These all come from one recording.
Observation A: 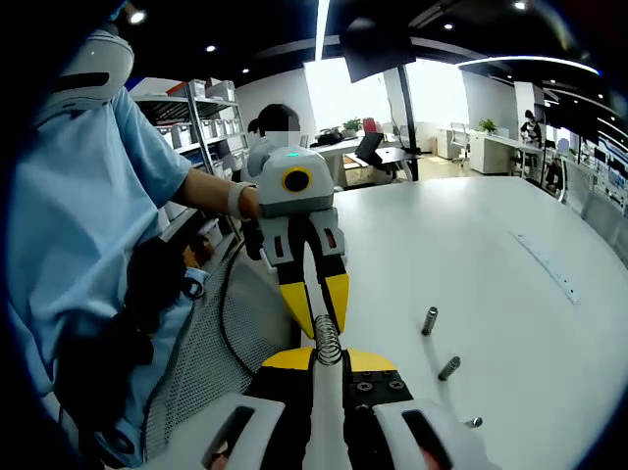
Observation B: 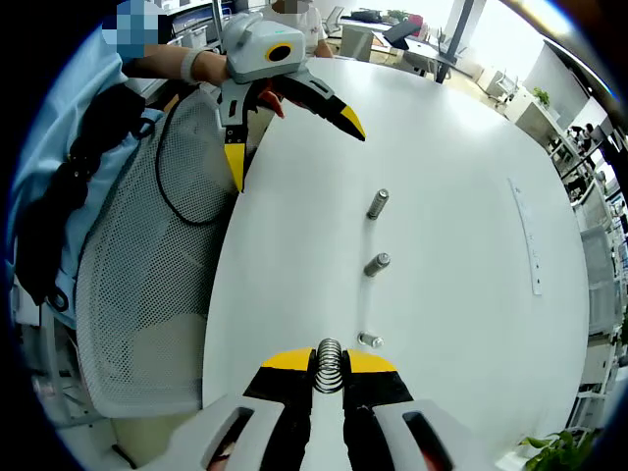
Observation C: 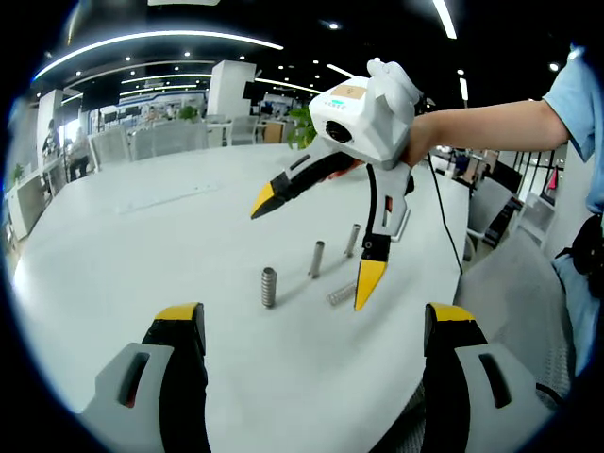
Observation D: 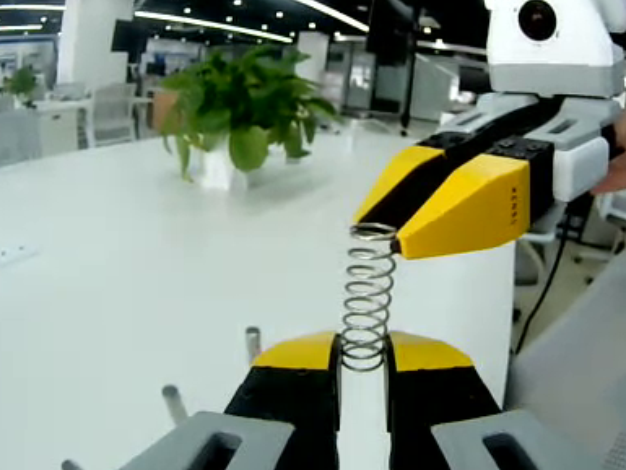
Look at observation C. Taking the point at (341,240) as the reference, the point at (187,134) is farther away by forty-nine centimetres.
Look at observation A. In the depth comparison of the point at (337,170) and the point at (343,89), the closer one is the point at (337,170).
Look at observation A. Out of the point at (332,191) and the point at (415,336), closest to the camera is the point at (332,191).
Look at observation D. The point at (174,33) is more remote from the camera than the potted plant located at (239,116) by four hundred thirty centimetres.
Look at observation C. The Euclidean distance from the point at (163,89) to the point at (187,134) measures five hundred sixty-five centimetres.
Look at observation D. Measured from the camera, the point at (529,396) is twenty-four centimetres away.
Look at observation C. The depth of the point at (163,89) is three hundred sixty-five centimetres.
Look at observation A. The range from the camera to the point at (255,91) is three hundred thirty-seven centimetres.
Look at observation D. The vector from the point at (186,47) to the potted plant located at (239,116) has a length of five hundred eighty-three centimetres.
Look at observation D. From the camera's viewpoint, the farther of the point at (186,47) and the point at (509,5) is the point at (186,47).
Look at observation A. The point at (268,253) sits nineteen centimetres from the camera.
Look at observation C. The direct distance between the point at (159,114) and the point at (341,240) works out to six hundred twenty-four centimetres.
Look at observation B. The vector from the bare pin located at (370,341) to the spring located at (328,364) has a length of eleven centimetres.
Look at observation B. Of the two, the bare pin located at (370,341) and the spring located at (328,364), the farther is the bare pin.
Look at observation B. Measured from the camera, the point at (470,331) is twenty-four centimetres away.
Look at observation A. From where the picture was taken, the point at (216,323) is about twenty-four centimetres away.
